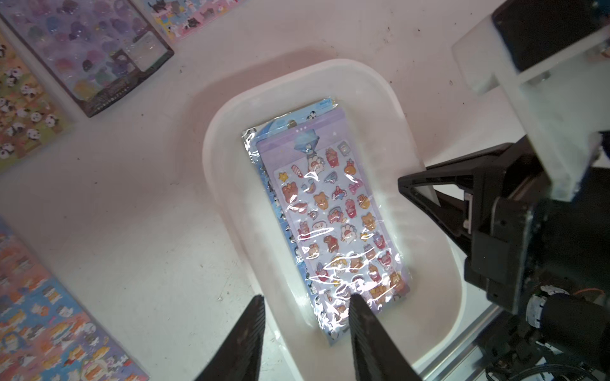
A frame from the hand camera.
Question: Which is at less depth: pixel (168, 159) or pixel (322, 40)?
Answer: pixel (168, 159)

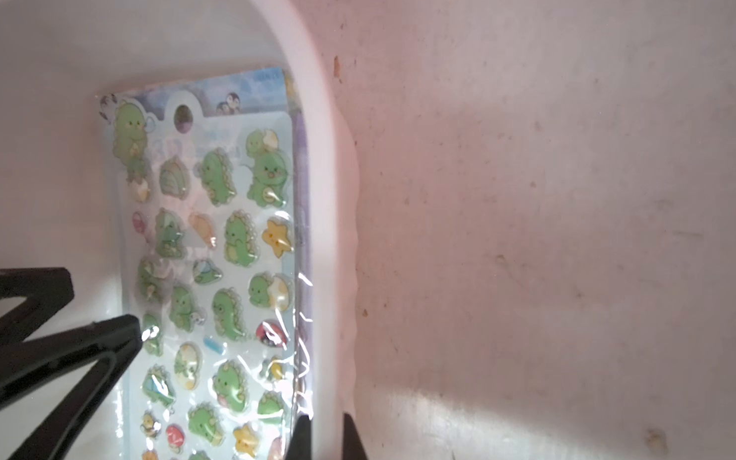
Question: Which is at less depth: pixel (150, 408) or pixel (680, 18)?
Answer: pixel (680, 18)

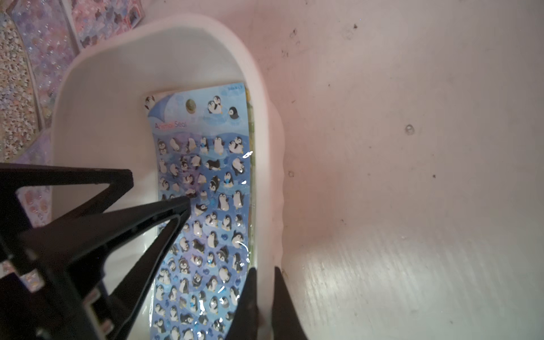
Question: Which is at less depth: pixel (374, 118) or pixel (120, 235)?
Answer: pixel (120, 235)

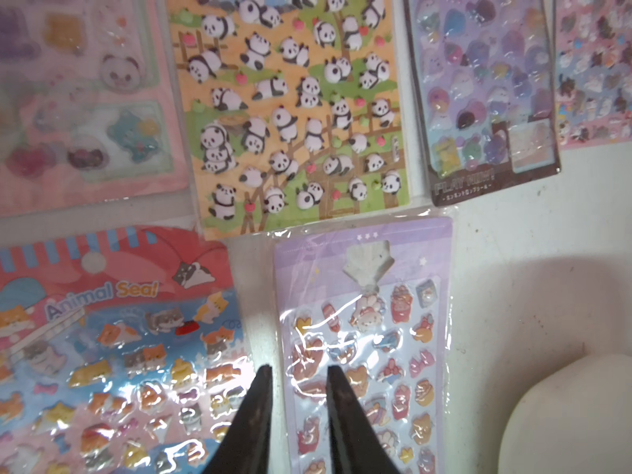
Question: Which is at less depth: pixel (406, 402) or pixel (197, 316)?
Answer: pixel (197, 316)

